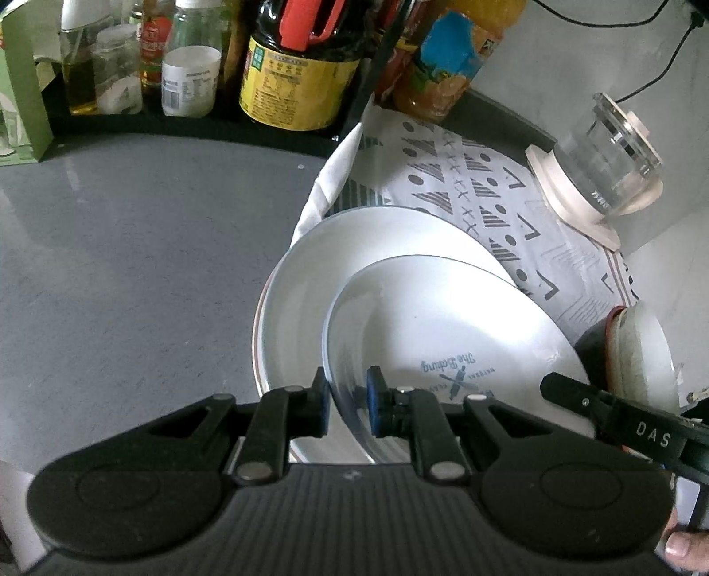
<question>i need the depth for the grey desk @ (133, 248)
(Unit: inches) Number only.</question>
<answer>8.1</answer>
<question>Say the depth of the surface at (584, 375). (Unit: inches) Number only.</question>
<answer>7.0</answer>
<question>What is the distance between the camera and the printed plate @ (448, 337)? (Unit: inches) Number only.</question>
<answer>8.1</answer>
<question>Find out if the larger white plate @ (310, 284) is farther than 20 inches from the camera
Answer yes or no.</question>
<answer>No</answer>
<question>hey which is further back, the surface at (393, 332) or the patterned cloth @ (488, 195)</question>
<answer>patterned cloth @ (488, 195)</answer>
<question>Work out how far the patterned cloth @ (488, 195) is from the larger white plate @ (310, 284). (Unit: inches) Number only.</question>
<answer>11.6</answer>
